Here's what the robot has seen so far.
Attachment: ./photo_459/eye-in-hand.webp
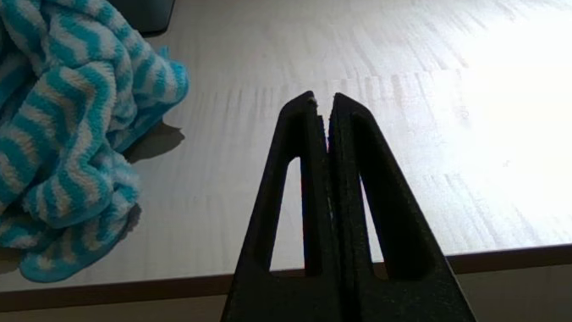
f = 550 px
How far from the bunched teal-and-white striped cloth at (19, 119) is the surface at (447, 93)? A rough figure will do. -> 32 cm.
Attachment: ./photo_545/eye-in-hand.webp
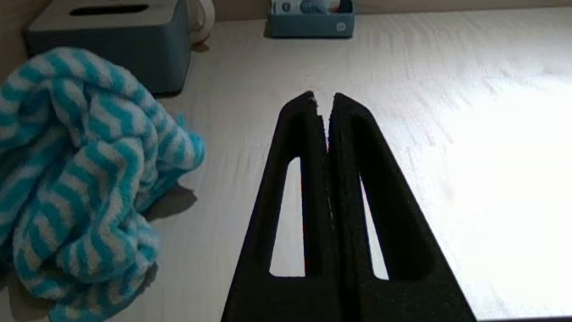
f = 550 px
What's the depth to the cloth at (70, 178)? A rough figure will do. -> 37 cm.
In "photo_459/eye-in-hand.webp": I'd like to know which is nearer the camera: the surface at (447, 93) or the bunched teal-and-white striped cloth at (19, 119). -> The bunched teal-and-white striped cloth at (19, 119).
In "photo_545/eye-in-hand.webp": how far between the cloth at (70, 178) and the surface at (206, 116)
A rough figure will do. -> 23 cm.
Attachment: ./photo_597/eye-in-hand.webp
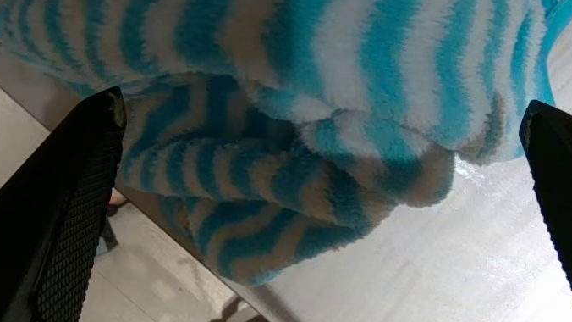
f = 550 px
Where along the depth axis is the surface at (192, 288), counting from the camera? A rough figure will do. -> 105 cm.
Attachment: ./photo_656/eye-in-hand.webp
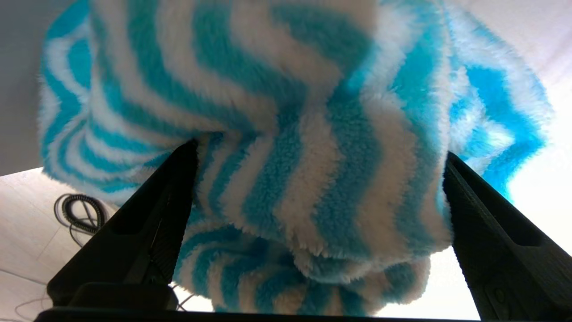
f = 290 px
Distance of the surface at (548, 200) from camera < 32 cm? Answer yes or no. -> Yes.
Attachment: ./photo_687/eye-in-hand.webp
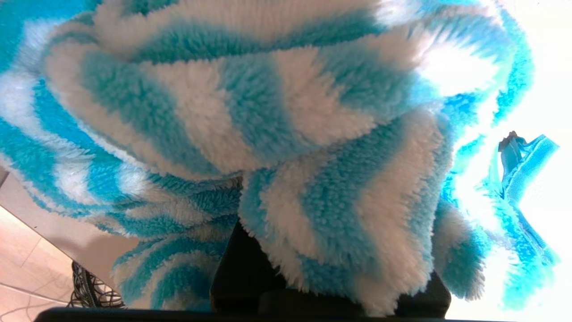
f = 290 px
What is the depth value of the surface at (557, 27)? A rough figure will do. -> 11 cm.
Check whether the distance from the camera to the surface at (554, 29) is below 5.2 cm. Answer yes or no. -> No.
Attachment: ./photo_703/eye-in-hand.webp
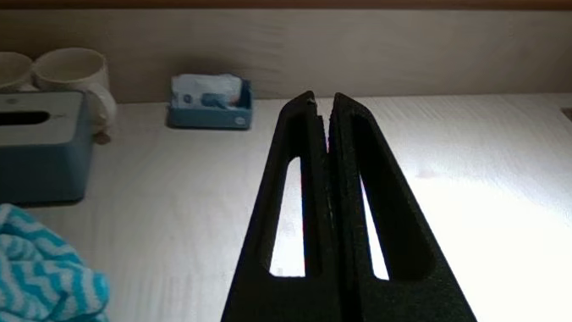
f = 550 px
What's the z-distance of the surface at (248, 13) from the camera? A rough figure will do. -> 74 cm.
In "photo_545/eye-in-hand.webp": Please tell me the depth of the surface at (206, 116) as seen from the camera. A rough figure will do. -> 58 cm.
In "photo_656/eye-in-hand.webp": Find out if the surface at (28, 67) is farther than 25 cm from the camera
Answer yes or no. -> No.
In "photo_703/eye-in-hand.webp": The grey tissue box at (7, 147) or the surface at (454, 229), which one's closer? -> The grey tissue box at (7, 147).
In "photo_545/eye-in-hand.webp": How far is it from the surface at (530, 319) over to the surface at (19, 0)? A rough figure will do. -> 55 cm.
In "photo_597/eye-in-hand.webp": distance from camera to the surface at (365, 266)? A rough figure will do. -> 27 cm.
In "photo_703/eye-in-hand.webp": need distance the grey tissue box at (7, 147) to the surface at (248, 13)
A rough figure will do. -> 35 cm.
